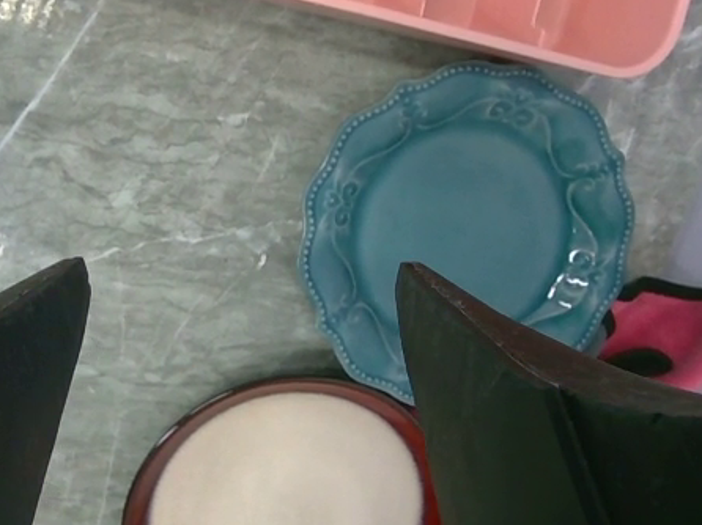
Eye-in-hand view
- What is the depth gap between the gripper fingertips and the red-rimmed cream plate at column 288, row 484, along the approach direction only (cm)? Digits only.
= 2.7
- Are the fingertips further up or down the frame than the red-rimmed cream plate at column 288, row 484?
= up
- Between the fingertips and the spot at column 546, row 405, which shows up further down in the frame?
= the spot at column 546, row 405
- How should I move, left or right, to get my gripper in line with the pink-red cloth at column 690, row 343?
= right
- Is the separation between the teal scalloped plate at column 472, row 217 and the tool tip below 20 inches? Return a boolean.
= true
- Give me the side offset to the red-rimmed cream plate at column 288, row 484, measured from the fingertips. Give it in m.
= right: 0.022
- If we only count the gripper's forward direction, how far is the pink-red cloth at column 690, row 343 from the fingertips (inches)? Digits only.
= 3.6
